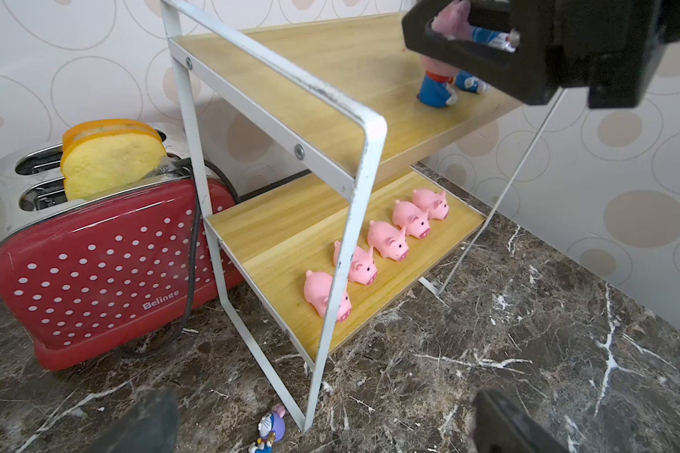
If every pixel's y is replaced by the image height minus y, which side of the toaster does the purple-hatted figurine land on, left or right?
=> right
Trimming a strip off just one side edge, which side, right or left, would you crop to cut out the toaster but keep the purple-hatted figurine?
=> left
